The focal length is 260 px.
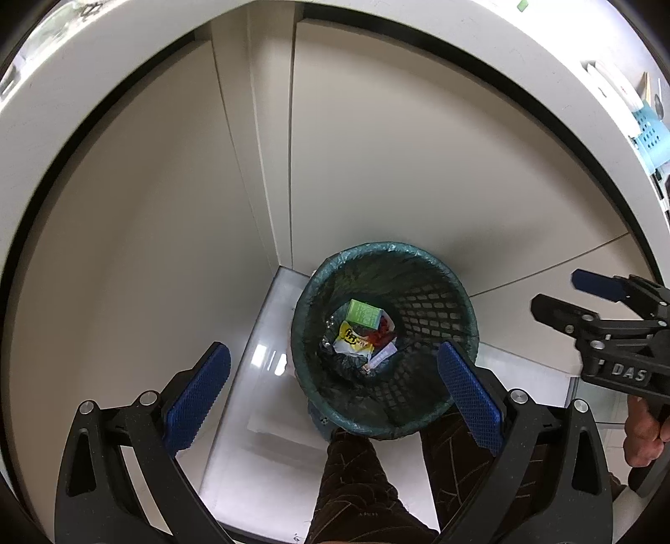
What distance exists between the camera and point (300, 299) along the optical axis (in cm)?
33.2

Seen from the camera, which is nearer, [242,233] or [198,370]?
[198,370]

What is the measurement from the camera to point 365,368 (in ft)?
1.804

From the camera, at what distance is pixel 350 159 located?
10.23 inches

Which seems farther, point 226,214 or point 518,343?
point 518,343

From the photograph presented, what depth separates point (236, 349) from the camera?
571 millimetres

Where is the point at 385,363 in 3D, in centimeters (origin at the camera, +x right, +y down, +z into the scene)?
(11.5, 21.0, 55.7)

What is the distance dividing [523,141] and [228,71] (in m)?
0.245

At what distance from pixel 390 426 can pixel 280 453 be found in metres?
0.598

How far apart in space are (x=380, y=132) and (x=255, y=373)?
73.8 centimetres

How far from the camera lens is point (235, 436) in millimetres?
673

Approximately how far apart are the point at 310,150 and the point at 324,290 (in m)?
0.193

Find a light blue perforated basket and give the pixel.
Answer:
[651, 129]

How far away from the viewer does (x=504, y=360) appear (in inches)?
32.25

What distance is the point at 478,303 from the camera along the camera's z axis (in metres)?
0.492

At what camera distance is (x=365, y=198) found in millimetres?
317

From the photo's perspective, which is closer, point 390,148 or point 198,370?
point 198,370

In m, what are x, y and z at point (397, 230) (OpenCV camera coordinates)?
(0.090, -0.060, 0.359)
